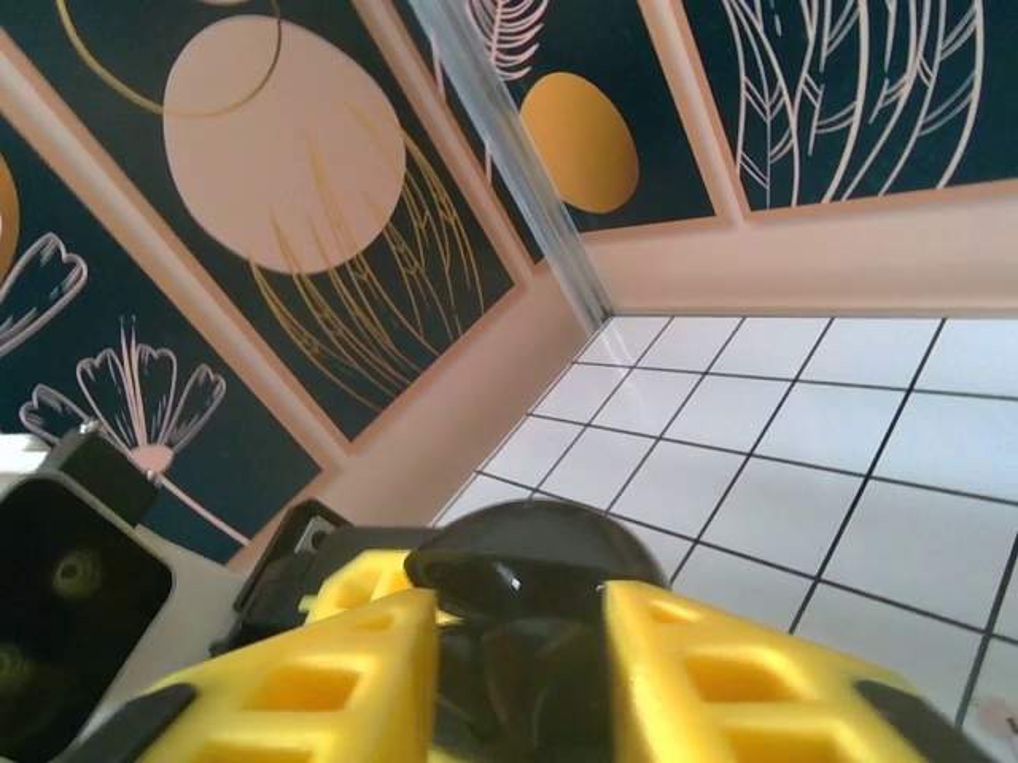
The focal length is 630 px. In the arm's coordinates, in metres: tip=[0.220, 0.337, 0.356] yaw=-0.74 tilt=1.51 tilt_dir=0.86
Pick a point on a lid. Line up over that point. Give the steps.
Lid: pixel (533, 557)
Spot straight below the gripper: (526, 624)
Gap right in the picture ≈ 0.005 m
Gap up in the picture ≈ 0.007 m
Picture right, in the arm's axes = (cos(yaw), sin(yaw)) = (cos(-0.74), sin(-0.74)) = (0.738, -0.674)
Picture up, in the arm's axes = (-sin(yaw), cos(yaw)) = (0.674, 0.738)
Move = gap right * picture right + gap up * picture up = 0.005 * (0.738, -0.674) + 0.007 * (0.674, 0.738) = (0.008, 0.002) m
New position = tip + move = (0.220, 0.337) + (0.008, 0.002) = (0.228, 0.339) m
Length of the move = sqrt(0.008^2 + 0.002^2) = 0.008 m
Lined up before the move (within 0.02 m)? 0.008 < 0.02, so yes
